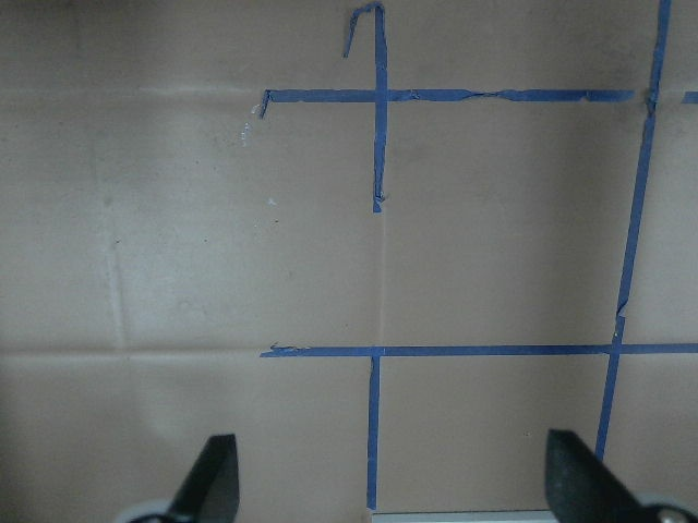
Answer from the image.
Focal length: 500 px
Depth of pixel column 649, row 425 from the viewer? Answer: The depth is 53 cm.
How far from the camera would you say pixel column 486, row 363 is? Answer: Close to 51 cm.
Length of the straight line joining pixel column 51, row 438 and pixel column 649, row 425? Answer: Best guess: 62 cm.
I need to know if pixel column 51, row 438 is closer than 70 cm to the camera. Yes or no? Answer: Yes
